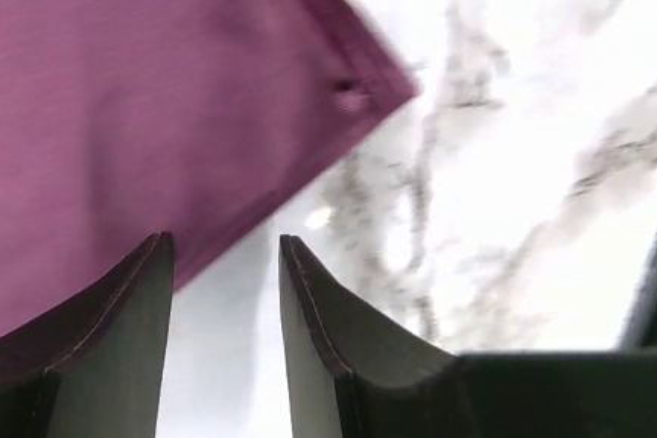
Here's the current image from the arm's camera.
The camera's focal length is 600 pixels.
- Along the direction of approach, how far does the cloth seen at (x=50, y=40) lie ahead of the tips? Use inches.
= 1.3
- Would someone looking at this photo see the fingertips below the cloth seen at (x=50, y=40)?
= yes
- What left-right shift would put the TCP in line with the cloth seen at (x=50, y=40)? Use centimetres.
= 3.9 left
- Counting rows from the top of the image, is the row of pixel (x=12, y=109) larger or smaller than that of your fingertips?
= smaller
